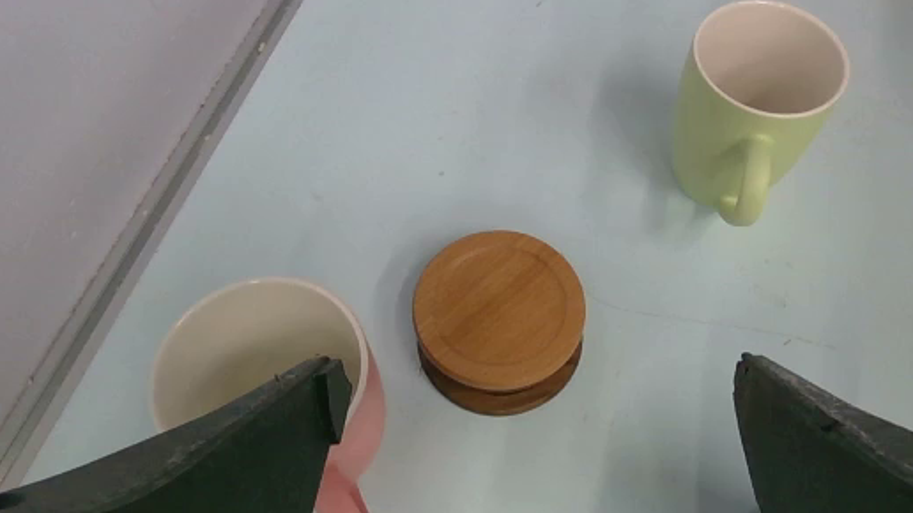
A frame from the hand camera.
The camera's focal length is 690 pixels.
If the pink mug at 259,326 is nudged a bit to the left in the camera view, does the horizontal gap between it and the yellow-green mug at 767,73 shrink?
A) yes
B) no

B

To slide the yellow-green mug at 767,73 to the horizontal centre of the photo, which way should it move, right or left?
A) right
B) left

B

